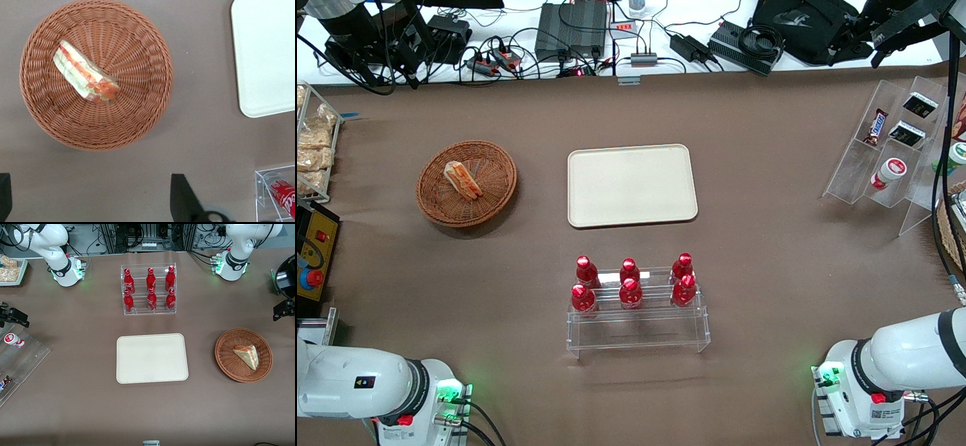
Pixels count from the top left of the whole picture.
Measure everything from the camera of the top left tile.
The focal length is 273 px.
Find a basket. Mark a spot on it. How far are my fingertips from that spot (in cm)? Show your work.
Where the fingertips would meet: at (93, 178), depth ~ 16.3 cm
Basket: at (129, 108), depth ~ 57.2 cm
Ahead = object depth - fingertip depth = 57.2 - 16.3 = 40.9 cm
Right of the fingertips ~ 4.5 cm
Down from the fingertips ~ -1.5 cm
Distance = sqrt(ahead**2 + right**2 + down**2) = sqrt(40.9**2 + 4.5**2 + (-1.5)**2) = 41.2 cm
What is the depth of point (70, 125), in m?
0.57
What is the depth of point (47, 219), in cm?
63.6
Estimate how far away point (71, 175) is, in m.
0.62
